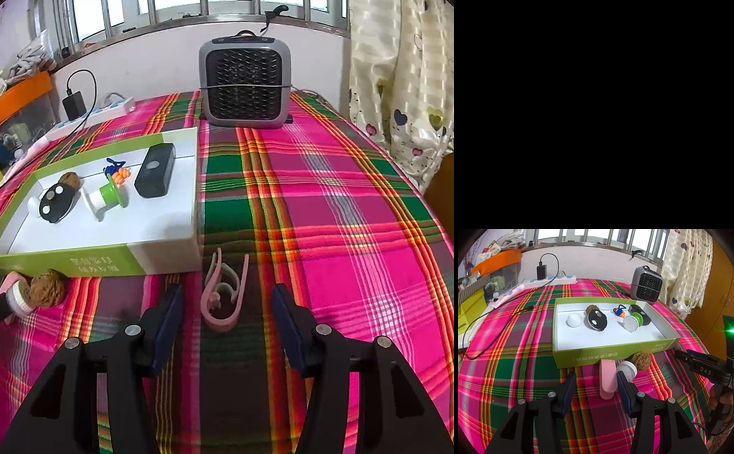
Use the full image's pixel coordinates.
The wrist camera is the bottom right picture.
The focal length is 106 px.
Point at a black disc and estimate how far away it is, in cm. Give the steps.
Location: (597, 320)
Edge pixels: (588, 312), (605, 327)
Apparent size = sqrt((605 - 588)**2 + (327 - 312)**2) = 23 px
True size ~ 4.1 cm
Distance from the camera = focal length * true size / apparent size = 106 * 4.1 / 23 = 18.9 cm
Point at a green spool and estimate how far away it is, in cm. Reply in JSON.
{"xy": [632, 322], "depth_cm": 18.9}
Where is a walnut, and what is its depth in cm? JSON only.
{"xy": [641, 360], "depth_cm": 13.3}
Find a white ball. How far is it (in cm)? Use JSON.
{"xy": [574, 320], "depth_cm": 17.9}
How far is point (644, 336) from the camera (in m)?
0.205
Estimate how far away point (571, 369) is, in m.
0.138
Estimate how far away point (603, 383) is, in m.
0.108
